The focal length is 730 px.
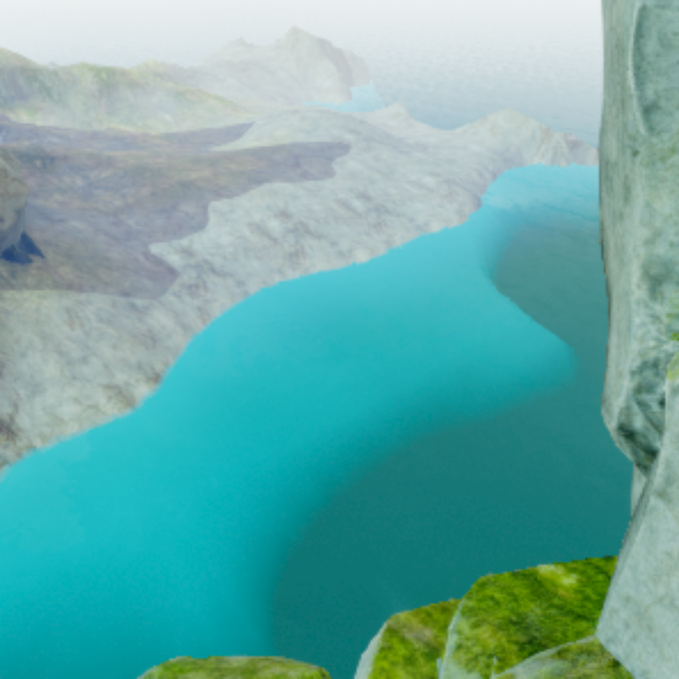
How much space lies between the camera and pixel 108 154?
52.6 m

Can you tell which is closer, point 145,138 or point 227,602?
point 227,602

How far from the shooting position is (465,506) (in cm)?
3937

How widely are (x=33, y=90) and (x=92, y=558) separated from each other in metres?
50.1

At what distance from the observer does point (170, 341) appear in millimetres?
34990

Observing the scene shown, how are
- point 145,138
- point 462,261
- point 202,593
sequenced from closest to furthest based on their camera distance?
point 202,593 < point 462,261 < point 145,138

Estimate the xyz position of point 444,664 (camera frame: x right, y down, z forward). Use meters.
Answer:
(0.60, 1.96, 4.42)

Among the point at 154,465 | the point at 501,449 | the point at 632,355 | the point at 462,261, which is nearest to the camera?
the point at 632,355

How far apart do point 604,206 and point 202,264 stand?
127ft

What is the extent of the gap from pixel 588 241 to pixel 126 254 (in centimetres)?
4323

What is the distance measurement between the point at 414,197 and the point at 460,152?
1298 centimetres

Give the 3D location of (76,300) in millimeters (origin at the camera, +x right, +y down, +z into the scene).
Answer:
(-12270, -1815, 32575)

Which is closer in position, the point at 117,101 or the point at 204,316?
the point at 204,316

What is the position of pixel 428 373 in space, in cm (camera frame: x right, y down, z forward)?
(425, 193, 3948)

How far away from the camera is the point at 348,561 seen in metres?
33.3

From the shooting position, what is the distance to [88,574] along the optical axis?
23.5 metres

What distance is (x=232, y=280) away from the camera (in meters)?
41.2

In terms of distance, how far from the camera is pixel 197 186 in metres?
46.5

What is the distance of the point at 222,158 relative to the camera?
5274 cm

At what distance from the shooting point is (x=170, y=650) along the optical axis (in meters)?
22.9

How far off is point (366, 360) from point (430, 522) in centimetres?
889

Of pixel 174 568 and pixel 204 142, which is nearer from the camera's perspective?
pixel 174 568

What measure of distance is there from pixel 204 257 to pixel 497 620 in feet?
127
